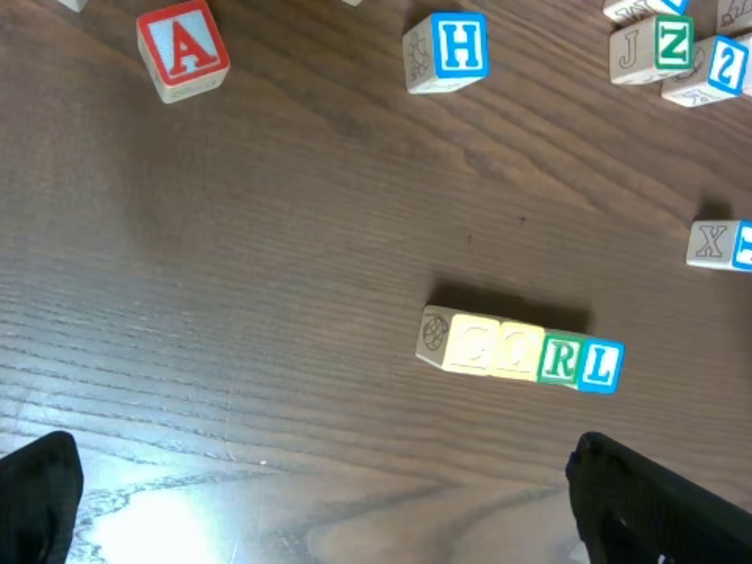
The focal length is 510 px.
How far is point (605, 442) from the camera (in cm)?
8.7
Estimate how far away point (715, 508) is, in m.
0.065
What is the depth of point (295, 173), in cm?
25.6
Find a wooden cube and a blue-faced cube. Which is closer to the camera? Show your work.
Wooden cube: pixel (182, 47), depth ~ 20.4 cm
Blue-faced cube: pixel (447, 57), depth ~ 24.1 cm
Compare the depths: 20.4 < 24.1
Closer to the camera: wooden cube
